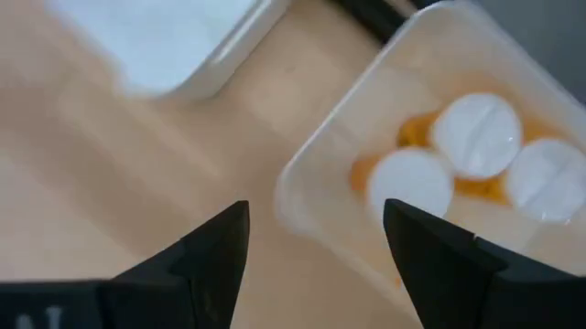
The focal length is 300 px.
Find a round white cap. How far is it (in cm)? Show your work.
Position in the image: (412, 178)
Edge pixels: (367, 187), (452, 180)
Apparent span = √((452 − 367)² + (187 − 180)²) = 85 px
Actual span ≈ 4.5 cm
Depth = focal length × actual span ÷ apparent span = 300 × 4.5 ÷ 85 = 15.9 cm
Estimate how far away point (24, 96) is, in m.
0.218
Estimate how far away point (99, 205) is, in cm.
22.3
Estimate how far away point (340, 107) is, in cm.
22.3
